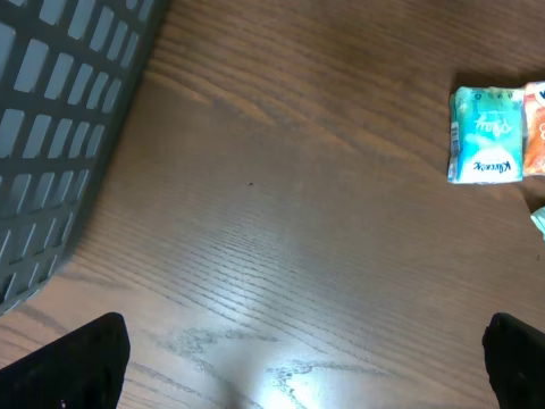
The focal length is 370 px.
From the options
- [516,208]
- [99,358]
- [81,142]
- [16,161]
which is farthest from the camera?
[516,208]

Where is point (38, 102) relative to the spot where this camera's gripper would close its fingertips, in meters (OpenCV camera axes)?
(-0.130, -0.088, 0.109)

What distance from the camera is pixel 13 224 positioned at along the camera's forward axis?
0.231 m

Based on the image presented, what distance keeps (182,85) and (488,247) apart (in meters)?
0.304

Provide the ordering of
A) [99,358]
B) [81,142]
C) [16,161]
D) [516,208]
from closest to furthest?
[99,358] < [16,161] < [81,142] < [516,208]

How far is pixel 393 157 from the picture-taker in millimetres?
312

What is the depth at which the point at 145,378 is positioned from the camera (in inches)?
14.07

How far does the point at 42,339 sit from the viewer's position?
1.203ft

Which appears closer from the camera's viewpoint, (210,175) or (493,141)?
(493,141)

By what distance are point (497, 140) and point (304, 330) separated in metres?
0.228

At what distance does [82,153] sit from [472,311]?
346 mm

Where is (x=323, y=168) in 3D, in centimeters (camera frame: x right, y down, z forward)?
(4.5, -3.1, 32.0)

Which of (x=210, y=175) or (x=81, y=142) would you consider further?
(x=210, y=175)

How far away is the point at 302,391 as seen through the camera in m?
0.340

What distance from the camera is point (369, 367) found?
0.331 m

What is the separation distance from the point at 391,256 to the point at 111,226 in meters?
0.254

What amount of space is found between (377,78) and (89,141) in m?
0.234

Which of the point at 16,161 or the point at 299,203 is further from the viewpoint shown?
the point at 299,203

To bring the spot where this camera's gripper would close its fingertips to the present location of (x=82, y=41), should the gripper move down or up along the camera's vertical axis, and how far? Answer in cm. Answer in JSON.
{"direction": "up", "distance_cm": 12.7}

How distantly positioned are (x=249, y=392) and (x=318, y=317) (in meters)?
0.098

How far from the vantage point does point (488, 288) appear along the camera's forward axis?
312 mm

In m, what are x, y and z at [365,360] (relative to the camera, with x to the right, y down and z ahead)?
(0.085, 0.143, 0.331)

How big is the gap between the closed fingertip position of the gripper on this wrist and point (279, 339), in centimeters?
26.0

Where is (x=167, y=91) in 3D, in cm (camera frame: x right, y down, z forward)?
(-9.1, -9.9, 33.1)

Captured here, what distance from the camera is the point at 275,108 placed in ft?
1.053

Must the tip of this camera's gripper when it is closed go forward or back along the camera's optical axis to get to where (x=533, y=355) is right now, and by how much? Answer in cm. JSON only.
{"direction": "back", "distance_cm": 2.4}

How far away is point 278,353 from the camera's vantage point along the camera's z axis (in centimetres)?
34.0
